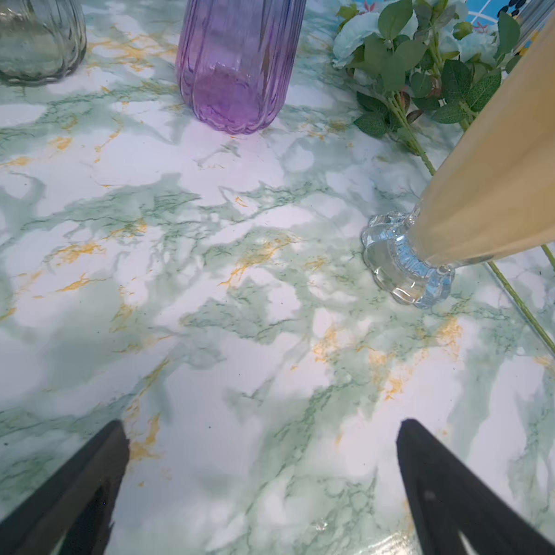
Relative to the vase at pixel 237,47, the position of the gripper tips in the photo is lower.
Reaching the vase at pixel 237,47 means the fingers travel 16 millimeters to the left, 119 millimeters up and 236 millimeters forward.
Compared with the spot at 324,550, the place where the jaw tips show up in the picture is higher.
